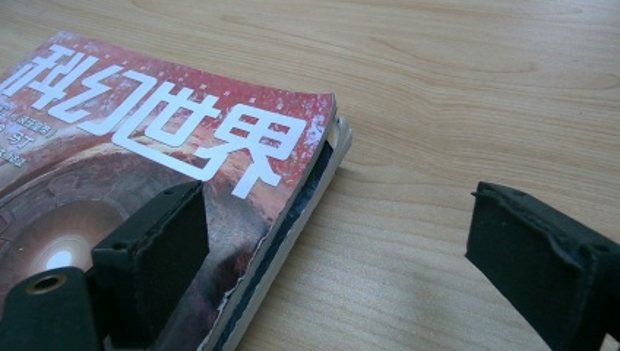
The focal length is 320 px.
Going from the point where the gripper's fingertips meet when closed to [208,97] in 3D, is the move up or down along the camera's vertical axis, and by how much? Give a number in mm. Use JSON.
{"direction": "up", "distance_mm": 45}

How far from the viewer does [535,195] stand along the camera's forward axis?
0.14 meters

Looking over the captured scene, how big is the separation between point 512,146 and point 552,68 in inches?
2.61

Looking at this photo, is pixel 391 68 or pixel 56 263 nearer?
pixel 56 263

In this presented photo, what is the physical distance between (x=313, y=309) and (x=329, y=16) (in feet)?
0.64

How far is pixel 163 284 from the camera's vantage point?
6.9cm

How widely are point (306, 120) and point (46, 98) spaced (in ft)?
0.45

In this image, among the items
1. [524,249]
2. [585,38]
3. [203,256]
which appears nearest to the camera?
[524,249]

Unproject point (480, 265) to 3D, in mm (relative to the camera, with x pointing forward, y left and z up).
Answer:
(90, -49, -25)

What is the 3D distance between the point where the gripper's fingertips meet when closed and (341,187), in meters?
0.04

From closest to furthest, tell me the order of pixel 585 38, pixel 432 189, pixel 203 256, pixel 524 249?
pixel 524 249, pixel 203 256, pixel 432 189, pixel 585 38

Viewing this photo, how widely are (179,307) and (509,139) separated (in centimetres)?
16.7

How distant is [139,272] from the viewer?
0.06m

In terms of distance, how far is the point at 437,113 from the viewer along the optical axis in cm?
17.3

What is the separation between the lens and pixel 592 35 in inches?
7.58

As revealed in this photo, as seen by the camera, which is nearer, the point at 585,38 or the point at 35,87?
the point at 35,87

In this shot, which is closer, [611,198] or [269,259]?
[269,259]

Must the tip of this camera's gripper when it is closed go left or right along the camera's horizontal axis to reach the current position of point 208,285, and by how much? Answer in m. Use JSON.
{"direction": "left", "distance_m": 0.041}

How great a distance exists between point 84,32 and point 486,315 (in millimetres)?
322

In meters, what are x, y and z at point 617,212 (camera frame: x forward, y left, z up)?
(0.137, -0.134, -0.016)

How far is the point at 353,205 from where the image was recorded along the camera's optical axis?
150mm

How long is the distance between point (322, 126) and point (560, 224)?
8.3 centimetres

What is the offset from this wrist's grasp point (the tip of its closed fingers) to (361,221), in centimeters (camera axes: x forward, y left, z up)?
(3.3, -1.5, -1.3)

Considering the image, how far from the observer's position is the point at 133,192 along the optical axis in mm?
126

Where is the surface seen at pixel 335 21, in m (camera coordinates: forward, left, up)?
(0.224, -0.019, 0.110)

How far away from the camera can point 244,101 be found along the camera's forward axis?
14.3 cm

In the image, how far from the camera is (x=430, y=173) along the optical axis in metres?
0.15
